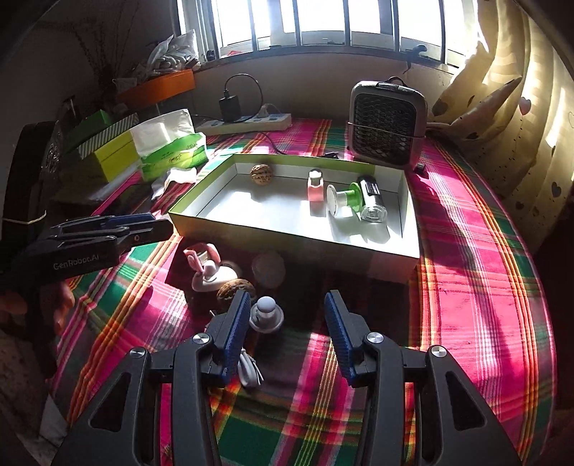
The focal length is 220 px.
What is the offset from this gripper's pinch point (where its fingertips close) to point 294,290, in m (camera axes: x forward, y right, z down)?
(0.049, 0.007, 0.004)

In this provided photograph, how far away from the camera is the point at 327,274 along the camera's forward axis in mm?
184

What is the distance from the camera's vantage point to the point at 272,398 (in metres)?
0.118

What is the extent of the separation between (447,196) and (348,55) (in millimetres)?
467

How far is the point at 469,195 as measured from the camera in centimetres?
25.1

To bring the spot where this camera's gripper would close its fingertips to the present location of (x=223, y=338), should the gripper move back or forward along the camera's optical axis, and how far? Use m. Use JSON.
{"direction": "back", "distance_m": 0.050}

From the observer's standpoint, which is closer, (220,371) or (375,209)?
(220,371)

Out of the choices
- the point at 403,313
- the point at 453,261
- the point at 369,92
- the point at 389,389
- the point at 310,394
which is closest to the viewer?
the point at 389,389

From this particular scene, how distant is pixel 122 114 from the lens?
0.475 metres

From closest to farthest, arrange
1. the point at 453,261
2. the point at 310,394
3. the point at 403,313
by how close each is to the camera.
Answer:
the point at 310,394, the point at 403,313, the point at 453,261

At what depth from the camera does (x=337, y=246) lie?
159 mm

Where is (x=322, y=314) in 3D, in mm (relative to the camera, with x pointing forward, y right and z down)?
(161, 28, 56)

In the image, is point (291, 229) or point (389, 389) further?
point (291, 229)

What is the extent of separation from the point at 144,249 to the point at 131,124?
48.2 centimetres

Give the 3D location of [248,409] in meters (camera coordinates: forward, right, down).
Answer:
(0.113, -0.024, 0.112)

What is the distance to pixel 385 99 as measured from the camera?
0.754ft

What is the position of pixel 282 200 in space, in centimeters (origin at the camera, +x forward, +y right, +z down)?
(26.3, -0.4, -4.8)

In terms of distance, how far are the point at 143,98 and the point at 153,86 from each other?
0.051 metres

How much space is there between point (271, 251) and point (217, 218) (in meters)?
0.098

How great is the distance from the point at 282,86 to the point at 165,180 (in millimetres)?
448

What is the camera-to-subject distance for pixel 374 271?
0.545 ft

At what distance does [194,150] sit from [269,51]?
1.397ft

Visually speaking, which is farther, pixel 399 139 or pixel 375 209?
pixel 399 139

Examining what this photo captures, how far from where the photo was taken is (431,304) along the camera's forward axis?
0.494 feet

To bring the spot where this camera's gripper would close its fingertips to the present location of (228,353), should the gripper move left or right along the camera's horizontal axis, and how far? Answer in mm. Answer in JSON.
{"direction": "left", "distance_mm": 22}

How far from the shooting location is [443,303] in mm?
148

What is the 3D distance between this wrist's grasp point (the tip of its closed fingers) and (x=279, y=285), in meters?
0.052
